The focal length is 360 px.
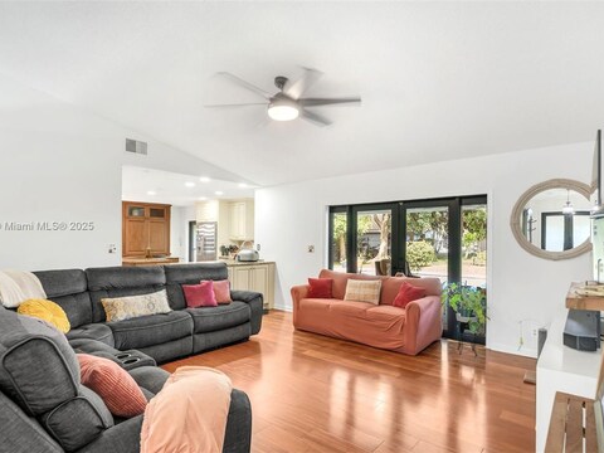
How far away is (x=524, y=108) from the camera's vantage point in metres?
3.07

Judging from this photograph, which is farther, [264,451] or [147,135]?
[147,135]

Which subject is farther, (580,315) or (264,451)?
(264,451)

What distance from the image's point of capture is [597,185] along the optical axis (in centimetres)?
219

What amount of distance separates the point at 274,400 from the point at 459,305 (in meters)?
2.49

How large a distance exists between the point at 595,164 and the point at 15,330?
10.8ft

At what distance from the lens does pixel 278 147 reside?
4.98 metres

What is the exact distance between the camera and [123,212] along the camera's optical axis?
8917 millimetres

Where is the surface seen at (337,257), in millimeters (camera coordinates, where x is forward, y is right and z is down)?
(5804, 609, 504)

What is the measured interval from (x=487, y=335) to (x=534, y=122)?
2.43m

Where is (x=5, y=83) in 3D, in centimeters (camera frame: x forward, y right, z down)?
(414, -314, -153)

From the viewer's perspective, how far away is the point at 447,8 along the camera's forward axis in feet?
7.21

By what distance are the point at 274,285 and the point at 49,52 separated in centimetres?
437

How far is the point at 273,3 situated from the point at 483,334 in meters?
4.16

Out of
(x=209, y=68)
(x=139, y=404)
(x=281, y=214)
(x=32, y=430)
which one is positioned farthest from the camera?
(x=281, y=214)

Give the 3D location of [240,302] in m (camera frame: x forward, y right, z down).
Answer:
(4.64, -0.76, 0.97)

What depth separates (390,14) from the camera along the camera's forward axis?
2.34 meters

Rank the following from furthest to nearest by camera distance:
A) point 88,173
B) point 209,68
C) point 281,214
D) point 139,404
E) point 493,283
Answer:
point 281,214, point 88,173, point 493,283, point 209,68, point 139,404

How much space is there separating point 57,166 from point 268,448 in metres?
4.28

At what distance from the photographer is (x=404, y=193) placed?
15.9ft

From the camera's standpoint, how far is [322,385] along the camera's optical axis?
10.3 feet

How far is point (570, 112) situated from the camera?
9.80ft

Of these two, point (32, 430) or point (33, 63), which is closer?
point (32, 430)
